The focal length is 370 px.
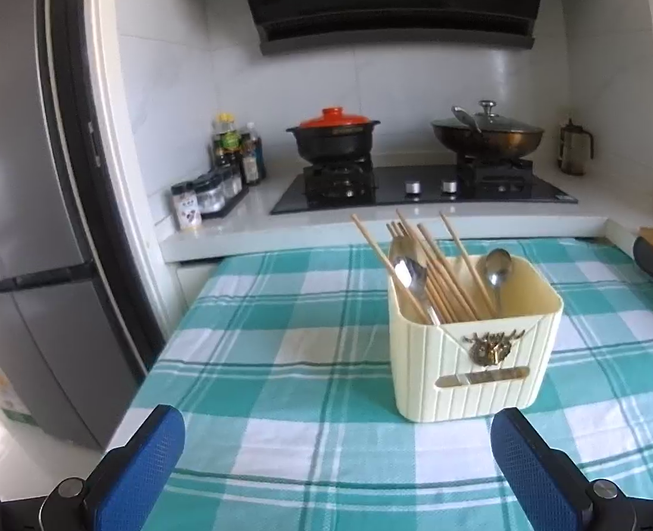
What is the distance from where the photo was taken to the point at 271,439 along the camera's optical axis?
340mm

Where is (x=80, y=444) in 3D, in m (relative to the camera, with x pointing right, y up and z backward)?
(-1.020, -0.698, -1.124)

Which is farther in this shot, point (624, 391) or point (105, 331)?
point (105, 331)

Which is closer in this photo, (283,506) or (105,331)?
(283,506)

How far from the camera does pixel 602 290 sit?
0.494m

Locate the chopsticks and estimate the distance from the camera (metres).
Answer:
(434, 274), 0.381 metres

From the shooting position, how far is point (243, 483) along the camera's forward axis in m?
0.291

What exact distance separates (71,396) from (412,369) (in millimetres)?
1207

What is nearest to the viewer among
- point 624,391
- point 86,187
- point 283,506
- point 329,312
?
point 283,506

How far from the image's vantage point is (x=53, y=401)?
1015 mm

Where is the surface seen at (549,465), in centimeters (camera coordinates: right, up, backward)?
(5.4, -4.7, -6.7)

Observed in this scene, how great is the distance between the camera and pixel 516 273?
1.205 feet

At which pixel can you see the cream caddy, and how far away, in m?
(476, 364), 0.295 m

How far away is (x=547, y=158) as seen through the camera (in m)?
1.118

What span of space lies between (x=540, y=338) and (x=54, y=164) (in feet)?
3.015

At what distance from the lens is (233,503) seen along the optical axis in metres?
0.272

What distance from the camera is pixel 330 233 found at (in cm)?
72.4

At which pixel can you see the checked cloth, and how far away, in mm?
(280, 447), 329 mm

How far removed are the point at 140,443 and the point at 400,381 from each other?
28.7 centimetres

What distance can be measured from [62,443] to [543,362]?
5.672ft
